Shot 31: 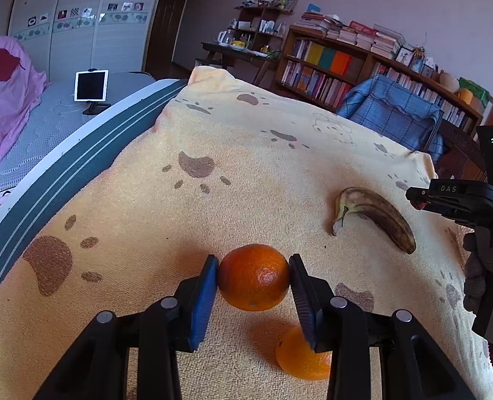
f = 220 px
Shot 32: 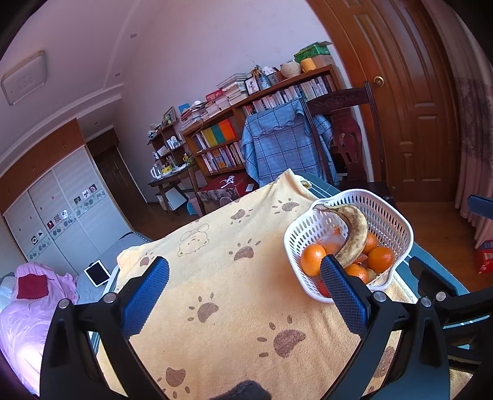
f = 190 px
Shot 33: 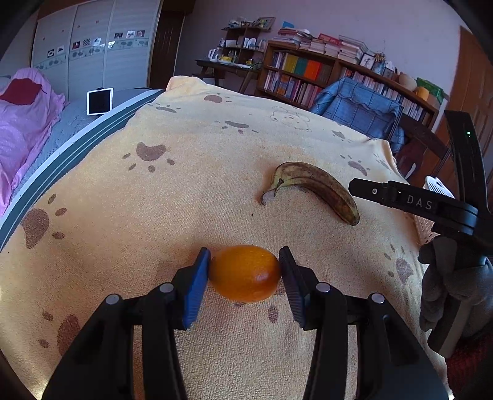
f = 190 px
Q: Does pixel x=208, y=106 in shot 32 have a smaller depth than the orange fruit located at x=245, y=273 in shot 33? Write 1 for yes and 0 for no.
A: 0
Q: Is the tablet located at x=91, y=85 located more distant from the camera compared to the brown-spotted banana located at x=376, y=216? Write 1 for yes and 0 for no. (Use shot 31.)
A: 1
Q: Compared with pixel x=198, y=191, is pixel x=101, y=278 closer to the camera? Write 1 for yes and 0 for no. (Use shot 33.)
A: 1
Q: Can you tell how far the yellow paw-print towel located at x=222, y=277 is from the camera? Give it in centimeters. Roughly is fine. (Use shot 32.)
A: Roughly 35cm
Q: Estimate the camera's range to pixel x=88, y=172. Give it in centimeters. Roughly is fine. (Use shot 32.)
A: Roughly 257cm
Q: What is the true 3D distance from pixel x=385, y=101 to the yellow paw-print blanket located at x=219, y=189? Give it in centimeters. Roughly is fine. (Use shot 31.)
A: Roughly 121cm
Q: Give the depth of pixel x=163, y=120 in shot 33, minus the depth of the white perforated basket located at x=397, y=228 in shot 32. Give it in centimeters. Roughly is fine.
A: 7cm
